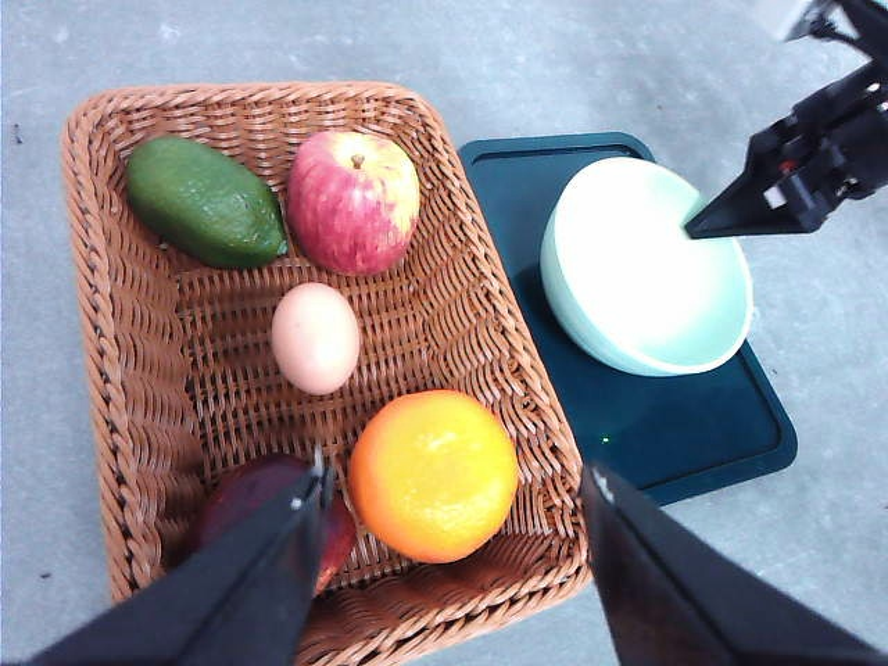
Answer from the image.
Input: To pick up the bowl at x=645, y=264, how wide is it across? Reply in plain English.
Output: The breadth of the bowl at x=645, y=264 is about 14.0 cm.
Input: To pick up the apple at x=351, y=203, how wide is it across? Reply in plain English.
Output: The breadth of the apple at x=351, y=203 is about 6.9 cm.
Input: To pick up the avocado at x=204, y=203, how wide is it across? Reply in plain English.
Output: The breadth of the avocado at x=204, y=203 is about 5.5 cm.
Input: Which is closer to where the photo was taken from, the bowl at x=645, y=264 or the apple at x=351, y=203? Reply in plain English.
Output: Weighing the bowl at x=645, y=264 against the apple at x=351, y=203 for camera distance, the nearer is the apple.
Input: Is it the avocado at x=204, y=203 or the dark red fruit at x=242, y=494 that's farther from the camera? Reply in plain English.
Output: For the avocado at x=204, y=203 versus the dark red fruit at x=242, y=494, the deeper object is the avocado.
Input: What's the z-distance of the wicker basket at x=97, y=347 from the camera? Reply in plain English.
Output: The camera is separated from the wicker basket at x=97, y=347 by 26.4 cm.
